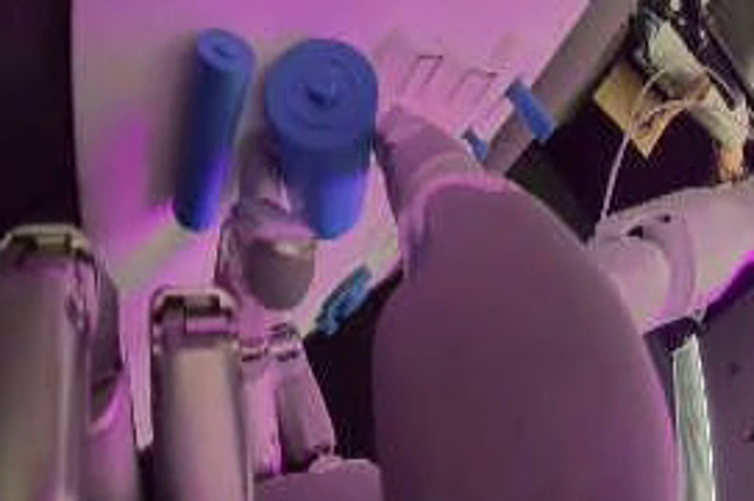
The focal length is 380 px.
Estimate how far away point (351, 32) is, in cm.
12.0
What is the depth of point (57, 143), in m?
0.07
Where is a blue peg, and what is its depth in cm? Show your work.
Position in the image: (212, 126)
Edge pixels: (201, 228), (225, 32)
Span in the image = sqrt((225 - 201)^2 + (228 - 32)^2) = 197 px
Real span ≈ 4.7 cm
Depth = focal length * real span / span in the image = 380 * 4.7 / 197 = 9.1 cm
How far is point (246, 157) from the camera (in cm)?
12.8
